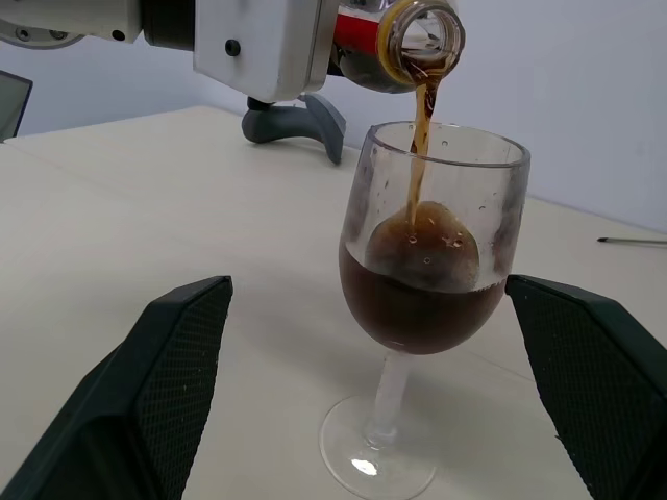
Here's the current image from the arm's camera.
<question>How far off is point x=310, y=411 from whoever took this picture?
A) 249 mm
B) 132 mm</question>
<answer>A</answer>
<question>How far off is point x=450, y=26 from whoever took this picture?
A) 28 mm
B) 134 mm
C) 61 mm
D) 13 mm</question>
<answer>B</answer>
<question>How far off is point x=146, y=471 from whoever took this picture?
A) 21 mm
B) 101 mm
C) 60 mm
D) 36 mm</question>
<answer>C</answer>
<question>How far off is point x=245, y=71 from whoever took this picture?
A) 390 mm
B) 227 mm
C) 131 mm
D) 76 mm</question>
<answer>C</answer>
